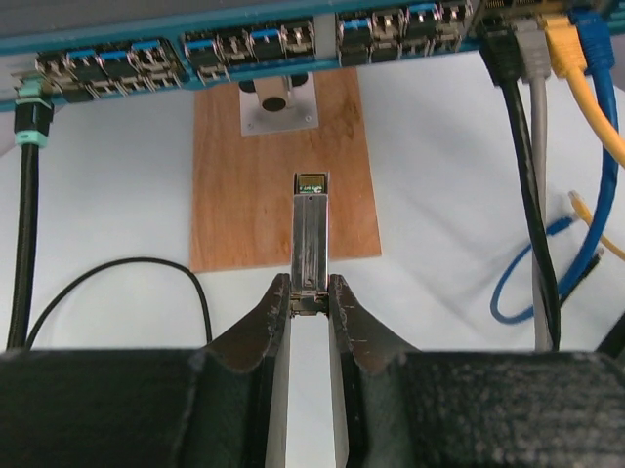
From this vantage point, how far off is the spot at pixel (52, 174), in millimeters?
492 millimeters
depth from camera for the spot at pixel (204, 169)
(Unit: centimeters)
47.1 centimeters
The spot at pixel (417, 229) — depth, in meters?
0.446 meters
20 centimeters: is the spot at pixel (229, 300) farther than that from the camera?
yes
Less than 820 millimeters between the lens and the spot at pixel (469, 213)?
yes
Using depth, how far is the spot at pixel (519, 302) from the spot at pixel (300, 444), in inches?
11.0 inches
